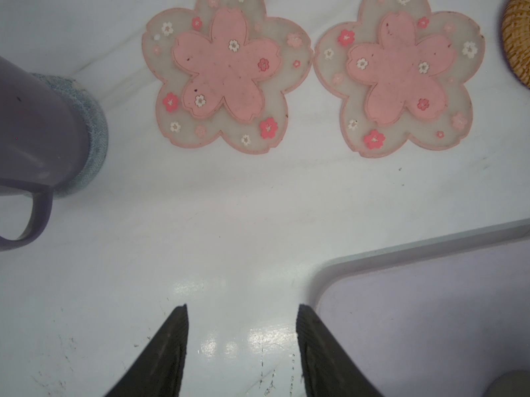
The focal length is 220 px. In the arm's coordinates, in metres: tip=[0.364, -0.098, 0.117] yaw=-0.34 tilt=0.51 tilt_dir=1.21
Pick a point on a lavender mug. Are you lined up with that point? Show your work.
Lavender mug: pixel (25, 137)
Spot straight below the gripper: (242, 258)
Gap right in the picture: about -0.132 m
Gap up in the picture: about 0.084 m
Picture right, in the arm's axes = (cos(yaw), sin(yaw)) = (cos(-0.34), sin(-0.34)) = (0.943, -0.333)
Picture up, in the arm's axes = (-sin(yaw), cos(yaw)) = (0.333, 0.943)
Move = gap right * picture right + gap up * picture up = -0.132 * (0.943, -0.333) + 0.084 * (0.333, 0.943) = (-0.097, 0.123) m
Goal = tip + move = (0.364, -0.098) + (-0.097, 0.123) = (0.267, 0.025) m
Distance to move = sqrt((-0.097)^2 + 0.123^2) = 0.157 m
Lined up (within 0.02 m)? 0.157 >= 0.02, so no
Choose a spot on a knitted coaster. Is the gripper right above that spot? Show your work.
Knitted coaster: pixel (96, 130)
Spot straight below the gripper: (242, 258)
Gap right in the picture: about -0.133 m
Gap up in the picture: about 0.108 m
Picture right, in the arm's axes = (cos(yaw), sin(yaw)) = (cos(-0.34), sin(-0.34)) = (0.943, -0.333)
Picture up, in the arm's axes = (-sin(yaw), cos(yaw)) = (0.333, 0.943)
Move = gap right * picture right + gap up * picture up = -0.133 * (0.943, -0.333) + 0.108 * (0.333, 0.943) = (-0.089, 0.146) m
Goal = tip + move = (0.364, -0.098) + (-0.089, 0.146) = (0.275, 0.048) m
Distance to move = sqrt((-0.089)^2 + 0.146^2) = 0.171 m
Lined up (within 0.02 m)? 0.171 >= 0.02, so no
